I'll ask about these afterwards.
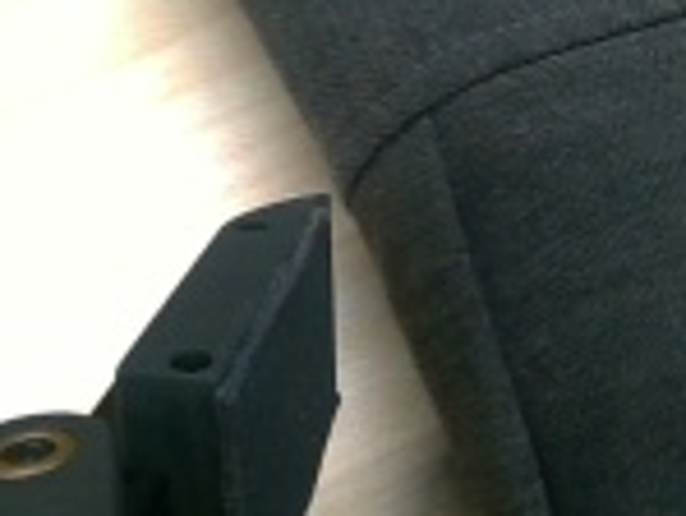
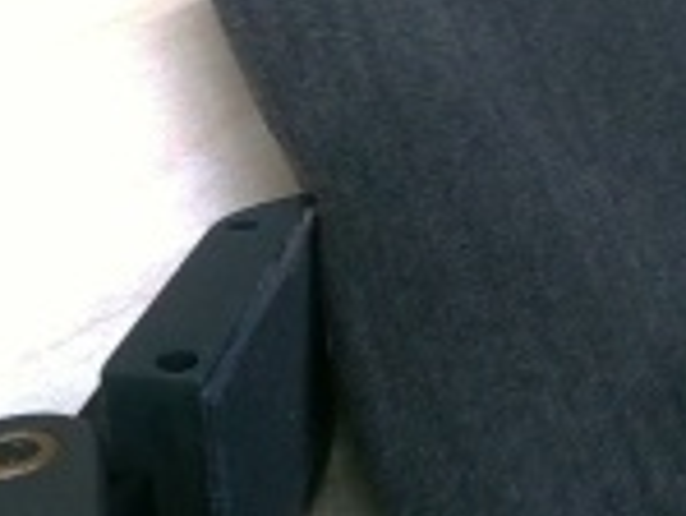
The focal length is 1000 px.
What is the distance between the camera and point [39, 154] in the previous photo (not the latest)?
5.8 inches.
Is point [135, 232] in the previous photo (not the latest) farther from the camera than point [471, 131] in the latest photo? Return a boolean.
True
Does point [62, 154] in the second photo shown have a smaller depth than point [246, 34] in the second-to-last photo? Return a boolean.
True
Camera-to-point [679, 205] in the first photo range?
4.6 inches.
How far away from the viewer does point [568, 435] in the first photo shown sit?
3.9 inches.
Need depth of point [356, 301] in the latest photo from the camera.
3.6 inches.
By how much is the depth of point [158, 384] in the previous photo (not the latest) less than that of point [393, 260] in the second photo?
0.8 inches.
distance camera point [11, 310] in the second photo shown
4.4 inches.
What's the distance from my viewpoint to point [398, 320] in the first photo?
4.5 inches.
